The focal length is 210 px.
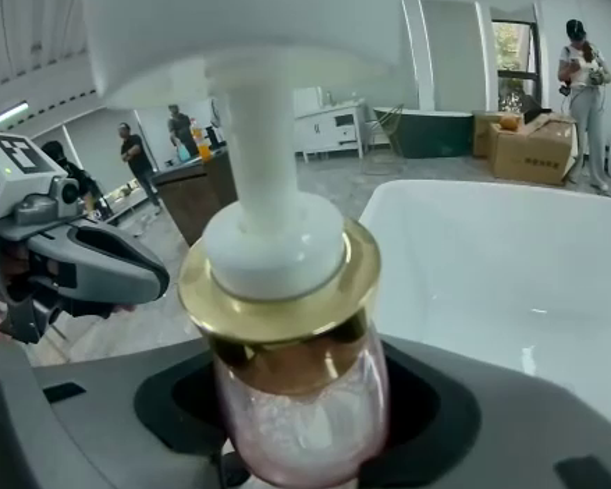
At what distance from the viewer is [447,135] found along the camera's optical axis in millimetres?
2136

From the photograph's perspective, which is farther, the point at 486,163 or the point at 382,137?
the point at 382,137

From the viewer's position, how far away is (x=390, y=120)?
2.082 meters

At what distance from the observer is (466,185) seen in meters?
0.556

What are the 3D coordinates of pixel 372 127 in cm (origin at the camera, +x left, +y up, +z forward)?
(-108.1, 186.8, 298.3)

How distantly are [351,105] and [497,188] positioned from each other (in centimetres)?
272.3

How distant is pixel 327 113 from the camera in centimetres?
273.5

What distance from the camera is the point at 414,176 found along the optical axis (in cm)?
207.2

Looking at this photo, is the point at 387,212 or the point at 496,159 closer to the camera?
the point at 387,212

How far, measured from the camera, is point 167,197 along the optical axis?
1.409 m

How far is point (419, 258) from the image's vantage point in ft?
2.472

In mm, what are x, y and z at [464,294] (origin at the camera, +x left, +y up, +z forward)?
(-640, -217, 731)

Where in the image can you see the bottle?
[287, 381]

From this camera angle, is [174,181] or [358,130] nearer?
[174,181]

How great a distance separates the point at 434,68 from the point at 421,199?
10.244ft

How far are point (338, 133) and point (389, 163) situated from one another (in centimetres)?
93.1

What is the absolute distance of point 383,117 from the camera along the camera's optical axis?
2216 mm

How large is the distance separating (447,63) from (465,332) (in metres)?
3.453
